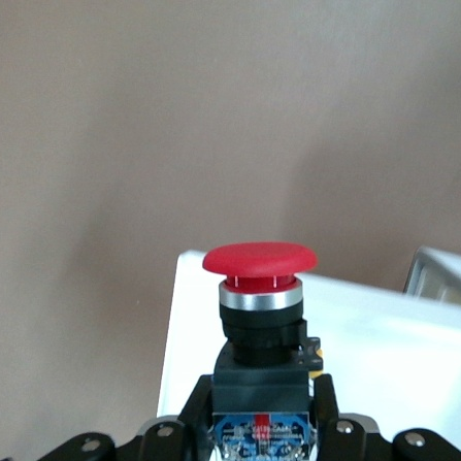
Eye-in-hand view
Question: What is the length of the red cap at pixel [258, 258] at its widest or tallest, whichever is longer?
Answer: 3.9 centimeters

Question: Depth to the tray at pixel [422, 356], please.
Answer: 24.9 centimeters

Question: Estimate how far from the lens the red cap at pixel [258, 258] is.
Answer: 13.8 centimeters

